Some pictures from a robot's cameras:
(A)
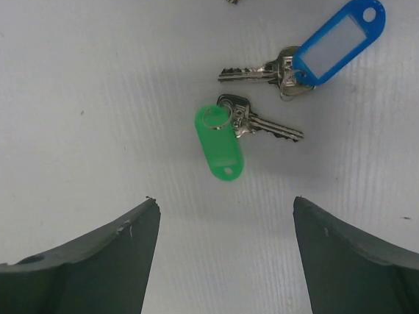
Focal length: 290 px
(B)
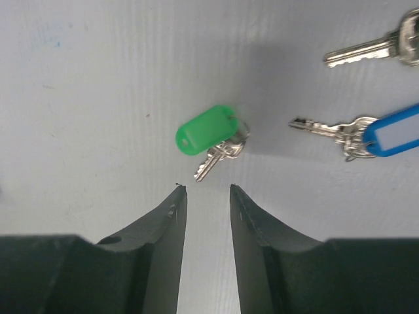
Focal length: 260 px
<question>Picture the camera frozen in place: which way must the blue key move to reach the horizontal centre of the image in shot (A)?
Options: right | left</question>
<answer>left</answer>
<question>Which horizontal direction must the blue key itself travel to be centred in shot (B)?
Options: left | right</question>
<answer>left</answer>
